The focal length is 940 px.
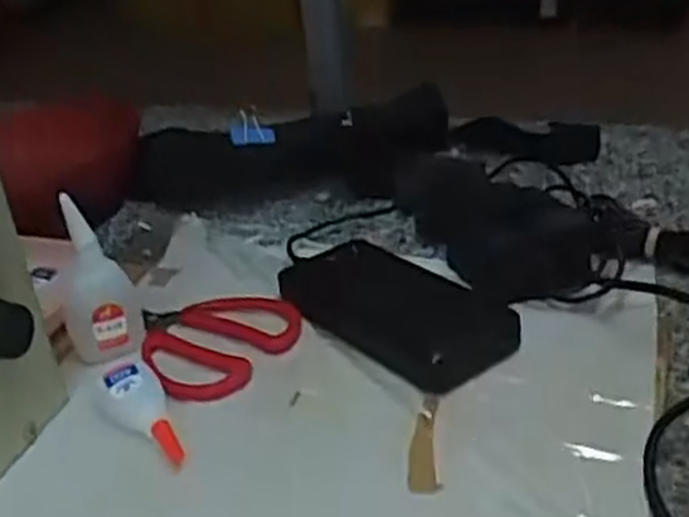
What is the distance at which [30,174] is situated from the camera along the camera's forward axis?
0.921 meters

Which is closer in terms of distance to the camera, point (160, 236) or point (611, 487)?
point (611, 487)

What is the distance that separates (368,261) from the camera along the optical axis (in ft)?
2.038

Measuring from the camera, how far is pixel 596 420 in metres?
0.493

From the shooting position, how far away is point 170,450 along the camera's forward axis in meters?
0.499

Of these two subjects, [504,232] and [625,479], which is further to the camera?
[504,232]

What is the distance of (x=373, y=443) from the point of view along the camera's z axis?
19.64 inches

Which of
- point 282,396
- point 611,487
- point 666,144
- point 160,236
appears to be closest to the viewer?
point 611,487

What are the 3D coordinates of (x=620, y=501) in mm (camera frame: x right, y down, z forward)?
(130, 114, 441)

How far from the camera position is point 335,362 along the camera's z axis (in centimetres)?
56.3

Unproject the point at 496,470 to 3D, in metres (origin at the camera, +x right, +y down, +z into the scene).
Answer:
(0.075, 0.105, 0.462)

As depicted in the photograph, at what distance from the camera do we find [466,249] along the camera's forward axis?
63.7 centimetres

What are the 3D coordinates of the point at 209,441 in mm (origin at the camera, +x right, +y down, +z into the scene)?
(-74, 100, 513)

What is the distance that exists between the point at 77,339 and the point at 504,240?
0.285 m

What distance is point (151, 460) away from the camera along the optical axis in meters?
0.499

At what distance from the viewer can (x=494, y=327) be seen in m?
0.552

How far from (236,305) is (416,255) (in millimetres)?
148

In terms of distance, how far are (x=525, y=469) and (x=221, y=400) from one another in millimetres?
183

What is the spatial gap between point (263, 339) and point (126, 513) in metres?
0.155

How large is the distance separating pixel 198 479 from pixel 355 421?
0.090m

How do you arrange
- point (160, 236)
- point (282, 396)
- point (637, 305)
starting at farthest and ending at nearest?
point (160, 236)
point (637, 305)
point (282, 396)

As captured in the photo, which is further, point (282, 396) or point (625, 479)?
point (282, 396)

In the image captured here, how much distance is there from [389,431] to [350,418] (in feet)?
0.084
